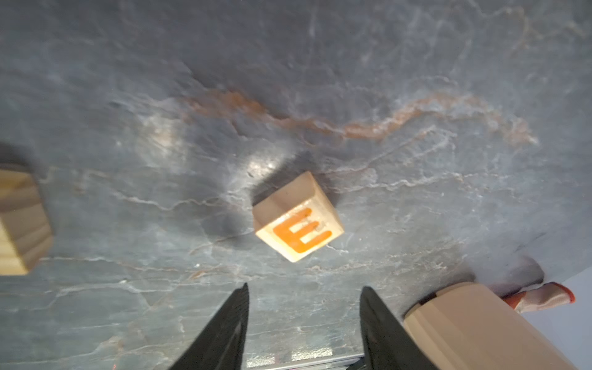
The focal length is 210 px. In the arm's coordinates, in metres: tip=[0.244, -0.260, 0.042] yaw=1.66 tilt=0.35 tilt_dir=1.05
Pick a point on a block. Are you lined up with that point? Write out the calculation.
Block: pixel (297, 222)
Where the gripper would land: (283, 248)
Error right in the image ~ 0.004 m
Error up in the image ~ 0.034 m
Image right, in the arm's axes = (cos(yaw), sin(yaw)) = (cos(1.66), sin(1.66)) = (-0.089, 0.996)
Image up, in the arm's axes = (-sin(yaw), cos(yaw)) = (-0.996, -0.089)
Move = error right * image right + error up * image up = 0.004 * (-0.089, 0.996) + 0.034 * (-0.996, -0.089) = (-0.034, 0.001) m
Target = tip + move = (0.244, -0.260) + (-0.034, 0.001) = (0.210, -0.259) m
Length of the move = sqrt((-0.034)**2 + 0.001**2) = 0.034 m
Lined up (within 0.02 m)? 0.034 >= 0.02, so no
